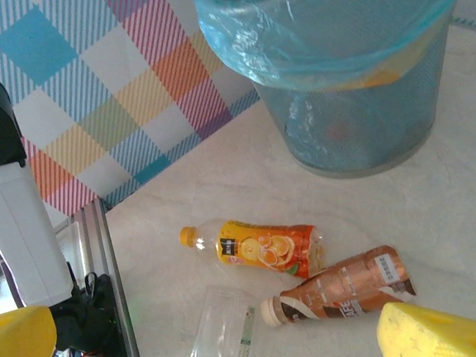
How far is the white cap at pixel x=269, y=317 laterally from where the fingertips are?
6.7 cm right

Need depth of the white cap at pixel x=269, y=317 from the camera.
37.9 cm

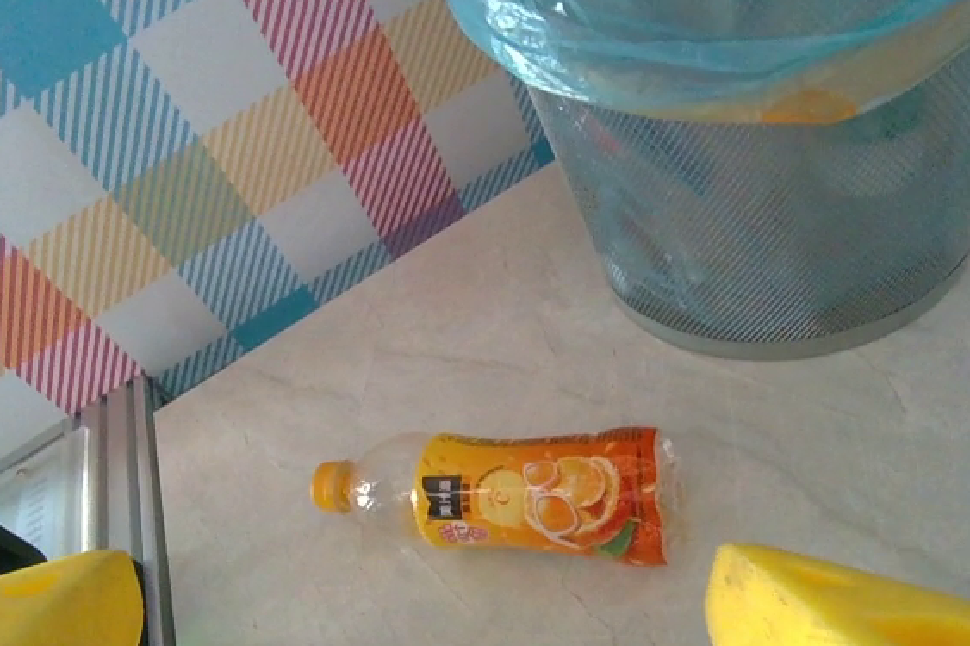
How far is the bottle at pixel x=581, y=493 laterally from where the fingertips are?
7.7 cm right

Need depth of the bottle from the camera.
31.5 cm

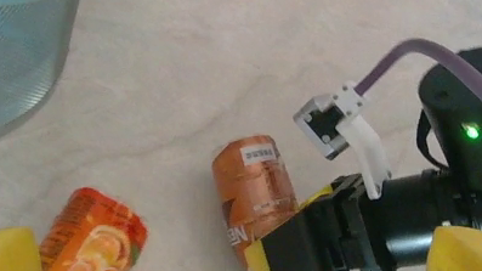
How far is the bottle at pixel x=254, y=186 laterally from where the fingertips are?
1.8 cm right

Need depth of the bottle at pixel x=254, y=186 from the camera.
35.5 cm

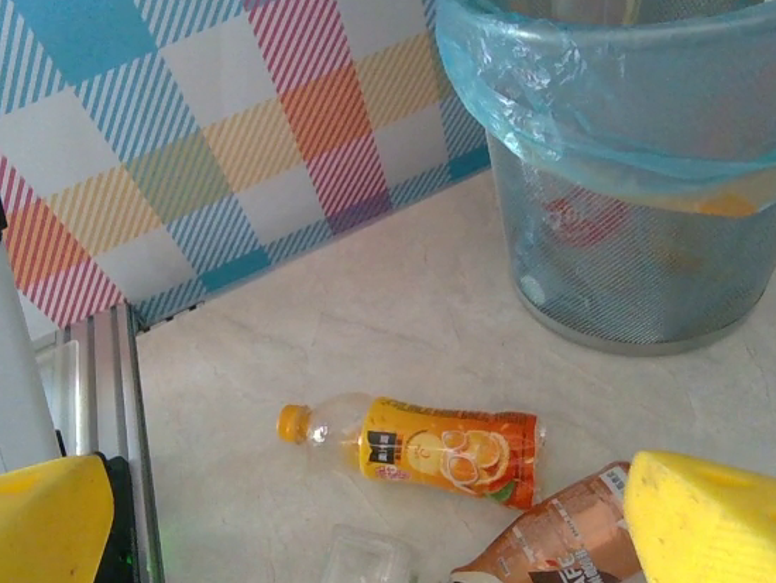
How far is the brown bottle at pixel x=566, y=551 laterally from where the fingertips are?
12.2 cm right

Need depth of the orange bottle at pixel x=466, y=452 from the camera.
37.7 cm

